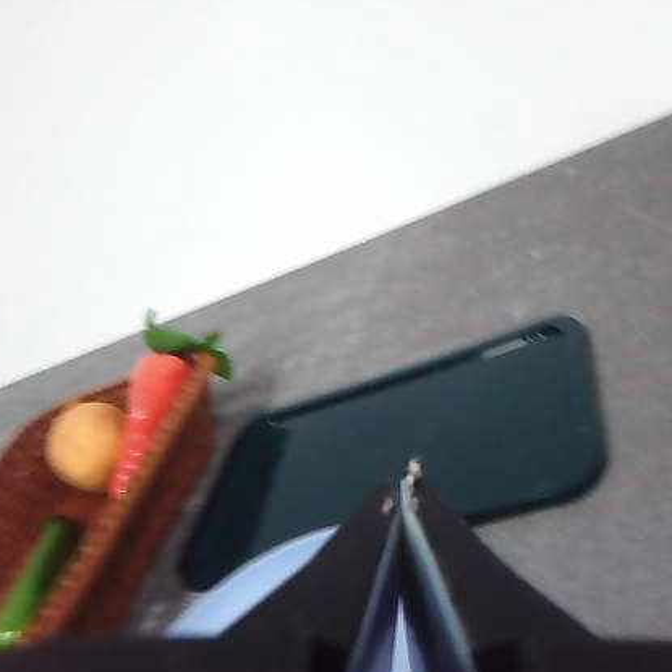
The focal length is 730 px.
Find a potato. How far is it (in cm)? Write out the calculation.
Location: (85, 434)
Opposite edges: (71, 484), (95, 401)
Span in pixels = √((95 − 71)² + (484 − 401)²) = 86 px
Physical span ≈ 6.2 cm
Distance from the camera = focal length × physical span ÷ span in pixels = 730 × 6.2 ÷ 86 = 52.6 cm
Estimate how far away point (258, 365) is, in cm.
65.7
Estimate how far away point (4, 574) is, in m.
0.53
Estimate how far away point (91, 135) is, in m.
0.76
